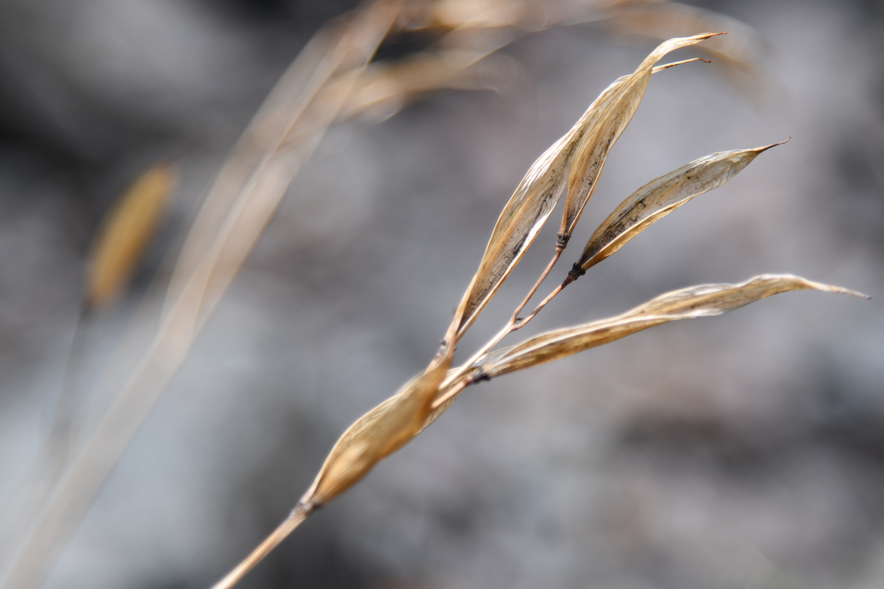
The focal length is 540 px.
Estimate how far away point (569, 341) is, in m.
0.048
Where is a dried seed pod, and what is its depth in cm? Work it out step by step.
Location: (651, 317)
Endpoints: (481, 367), (866, 295)
Size in the image = sqrt((866 - 481)^2 + (367 - 295)^2) = 392 px
Physical size: about 3.5 cm
Distance = focal length * physical size / size in the image = 540 * 3.5 / 392 = 4.8 cm
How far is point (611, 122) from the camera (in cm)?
5.0
